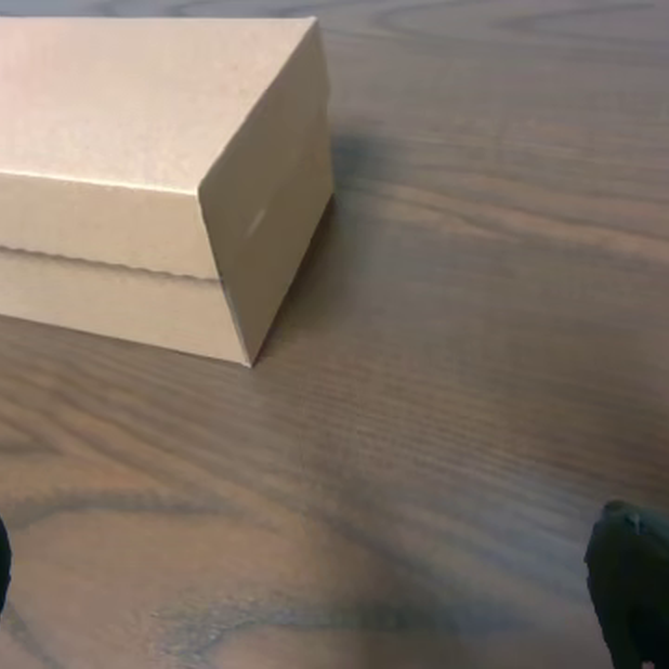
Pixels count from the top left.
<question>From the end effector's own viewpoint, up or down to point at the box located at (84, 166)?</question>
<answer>Up</answer>
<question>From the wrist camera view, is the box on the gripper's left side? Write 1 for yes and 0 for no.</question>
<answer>1</answer>
